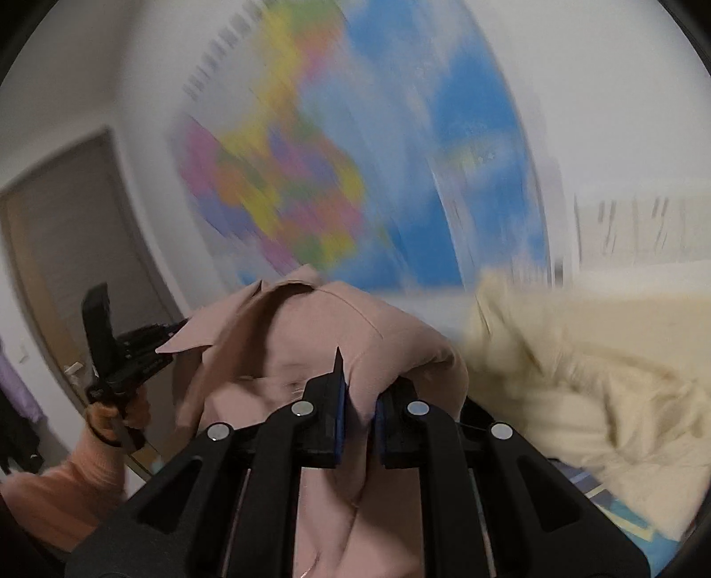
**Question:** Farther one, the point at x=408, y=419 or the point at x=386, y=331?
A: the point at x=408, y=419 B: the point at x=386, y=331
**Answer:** B

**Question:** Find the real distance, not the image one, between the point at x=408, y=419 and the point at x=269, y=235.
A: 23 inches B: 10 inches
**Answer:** A

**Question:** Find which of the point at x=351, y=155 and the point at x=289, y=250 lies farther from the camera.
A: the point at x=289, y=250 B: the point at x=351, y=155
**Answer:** A

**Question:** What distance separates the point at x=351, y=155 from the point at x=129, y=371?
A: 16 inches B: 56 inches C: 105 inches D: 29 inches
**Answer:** A

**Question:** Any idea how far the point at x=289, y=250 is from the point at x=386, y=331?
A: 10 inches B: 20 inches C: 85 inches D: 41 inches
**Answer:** B

